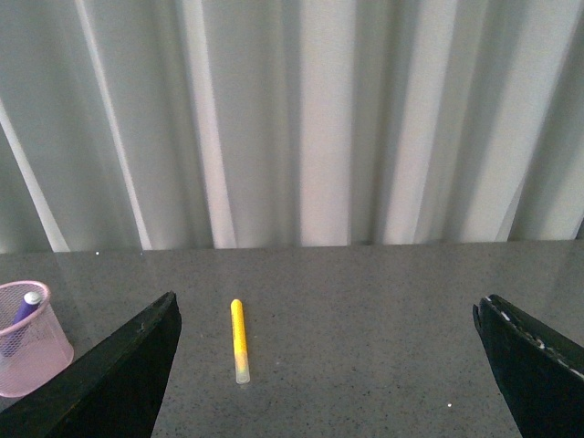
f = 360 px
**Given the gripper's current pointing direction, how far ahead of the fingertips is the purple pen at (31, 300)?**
approx. 22.7 cm

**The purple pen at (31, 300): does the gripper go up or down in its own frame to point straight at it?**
down

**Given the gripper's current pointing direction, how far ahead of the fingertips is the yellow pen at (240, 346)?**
approx. 23.7 cm

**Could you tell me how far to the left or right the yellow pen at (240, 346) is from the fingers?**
7.3 cm to the left

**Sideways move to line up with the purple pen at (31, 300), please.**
30.0 cm to the left

